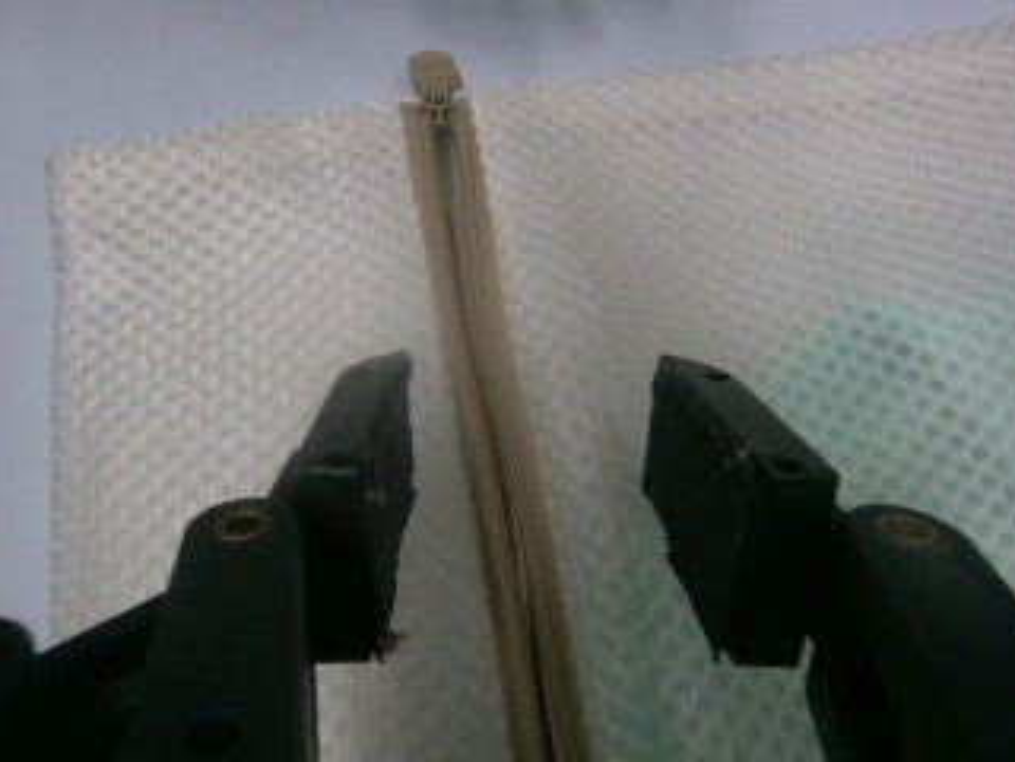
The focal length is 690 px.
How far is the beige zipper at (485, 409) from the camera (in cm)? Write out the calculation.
Physical span ≈ 1.3 cm
Opposite edges: (457, 414), (522, 403)
Span in pixels = √((522 - 457)² + (414 - 403)²) = 66 px
Depth = focal length · physical span / span in pixels = 690 · 1.3 / 66 = 13.6 cm
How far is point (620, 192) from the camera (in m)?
0.152
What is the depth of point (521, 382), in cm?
13.5
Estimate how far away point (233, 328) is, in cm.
13.9
